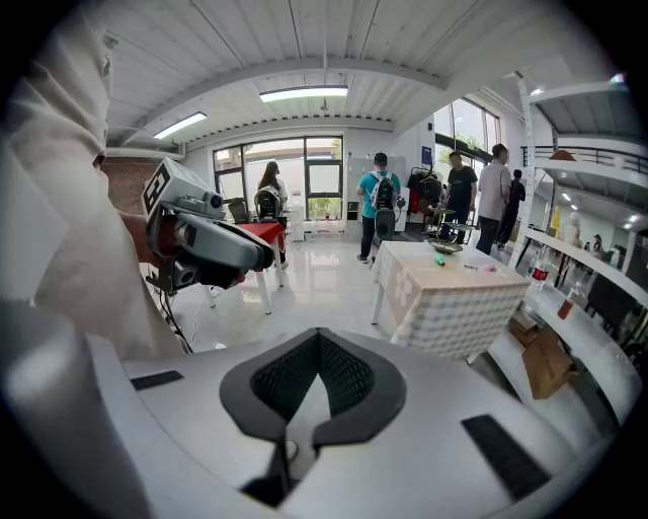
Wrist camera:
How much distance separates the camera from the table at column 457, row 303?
52cm
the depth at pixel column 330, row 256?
279cm
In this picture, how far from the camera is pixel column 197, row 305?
147cm
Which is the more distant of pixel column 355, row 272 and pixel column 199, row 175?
Pixel column 199, row 175
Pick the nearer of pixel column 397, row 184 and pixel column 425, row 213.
Pixel column 397, row 184
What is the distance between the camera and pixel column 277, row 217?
179cm
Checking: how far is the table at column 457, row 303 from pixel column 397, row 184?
224cm
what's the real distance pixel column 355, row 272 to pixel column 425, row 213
234cm
